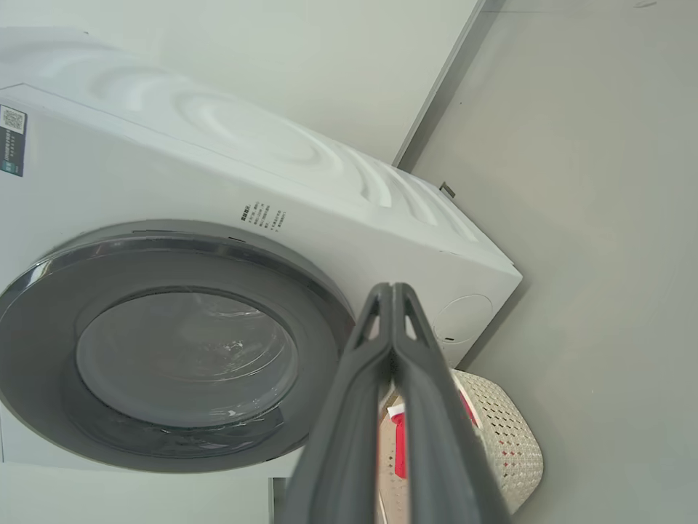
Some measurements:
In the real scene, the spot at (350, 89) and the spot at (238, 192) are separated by 638 mm, point to point.
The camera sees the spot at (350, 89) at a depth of 933 mm.
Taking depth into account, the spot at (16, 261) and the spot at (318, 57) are 748 mm apart.
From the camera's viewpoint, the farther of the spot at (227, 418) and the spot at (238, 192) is the spot at (227, 418).
